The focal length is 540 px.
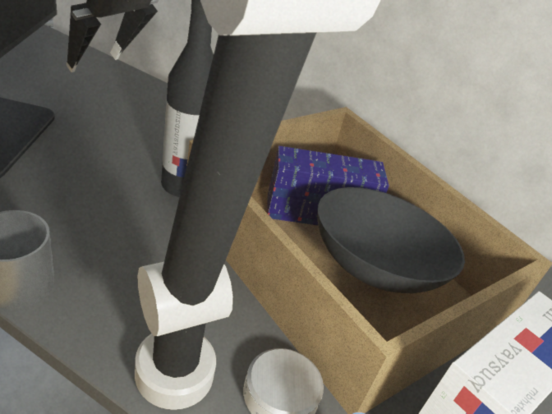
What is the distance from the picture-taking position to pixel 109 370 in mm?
597

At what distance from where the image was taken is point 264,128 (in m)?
0.326

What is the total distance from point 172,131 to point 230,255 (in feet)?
0.654

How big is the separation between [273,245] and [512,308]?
1.089 feet

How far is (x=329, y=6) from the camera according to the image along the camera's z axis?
0.259 meters

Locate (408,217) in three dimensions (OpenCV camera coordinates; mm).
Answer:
(189, 15, 788)

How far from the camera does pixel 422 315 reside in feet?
2.455

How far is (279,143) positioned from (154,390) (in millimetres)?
438

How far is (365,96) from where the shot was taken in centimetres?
105.8

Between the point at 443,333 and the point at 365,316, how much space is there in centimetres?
14.1

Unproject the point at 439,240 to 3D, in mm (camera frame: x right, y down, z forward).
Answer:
(224, 46, 756)

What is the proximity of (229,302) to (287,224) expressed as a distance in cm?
34.3

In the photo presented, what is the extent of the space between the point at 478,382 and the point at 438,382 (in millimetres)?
240

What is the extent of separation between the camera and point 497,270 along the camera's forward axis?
75.2 centimetres

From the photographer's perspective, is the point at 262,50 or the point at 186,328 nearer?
the point at 262,50

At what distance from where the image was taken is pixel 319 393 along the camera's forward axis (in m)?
0.588

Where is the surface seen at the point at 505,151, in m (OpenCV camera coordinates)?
(0.402, -0.097, 0.972)

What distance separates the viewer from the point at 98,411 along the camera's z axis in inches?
56.59

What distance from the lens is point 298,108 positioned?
3.764 feet
